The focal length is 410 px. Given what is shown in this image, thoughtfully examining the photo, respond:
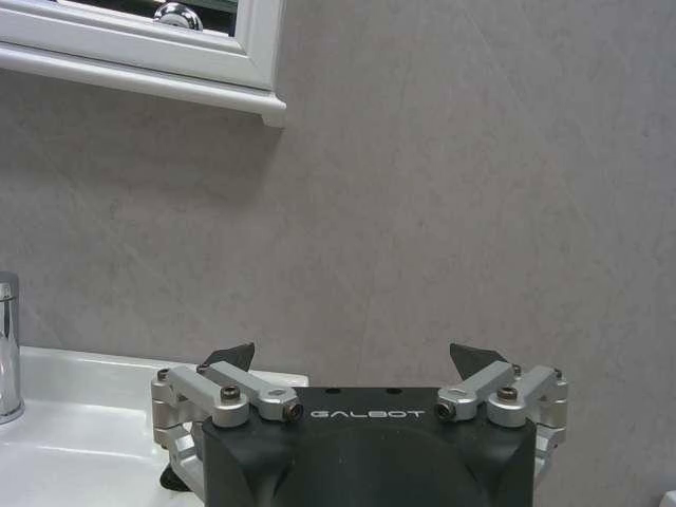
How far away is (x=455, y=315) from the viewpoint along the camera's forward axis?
68.0 cm

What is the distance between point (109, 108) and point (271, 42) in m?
0.260

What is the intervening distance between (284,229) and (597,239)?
1.713 ft

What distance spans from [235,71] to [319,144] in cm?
17.2

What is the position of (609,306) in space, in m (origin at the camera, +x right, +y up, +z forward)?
(0.483, -0.087, 0.712)

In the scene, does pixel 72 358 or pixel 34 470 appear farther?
pixel 72 358

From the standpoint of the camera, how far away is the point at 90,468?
50.2 centimetres

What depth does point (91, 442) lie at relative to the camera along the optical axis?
20.95 inches

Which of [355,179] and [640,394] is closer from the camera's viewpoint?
[355,179]

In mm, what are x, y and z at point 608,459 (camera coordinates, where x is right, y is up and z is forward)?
(516, -380, 764)

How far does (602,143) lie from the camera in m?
0.664

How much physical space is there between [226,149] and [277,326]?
276 mm

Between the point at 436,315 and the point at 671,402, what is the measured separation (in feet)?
1.622

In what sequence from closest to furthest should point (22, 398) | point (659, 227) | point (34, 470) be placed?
point (34, 470), point (22, 398), point (659, 227)

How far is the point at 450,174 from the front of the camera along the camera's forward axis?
0.639 metres

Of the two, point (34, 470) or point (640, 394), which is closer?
point (34, 470)

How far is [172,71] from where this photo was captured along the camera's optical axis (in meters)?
0.461

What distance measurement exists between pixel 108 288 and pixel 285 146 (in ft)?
1.098

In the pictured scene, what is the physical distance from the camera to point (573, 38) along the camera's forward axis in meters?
0.630

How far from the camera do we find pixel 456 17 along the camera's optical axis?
1.970 ft

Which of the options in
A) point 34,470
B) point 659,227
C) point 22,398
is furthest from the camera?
point 659,227

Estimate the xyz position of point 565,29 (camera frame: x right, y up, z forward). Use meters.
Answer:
(0.357, 0.350, 0.626)

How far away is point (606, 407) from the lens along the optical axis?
2.441 ft
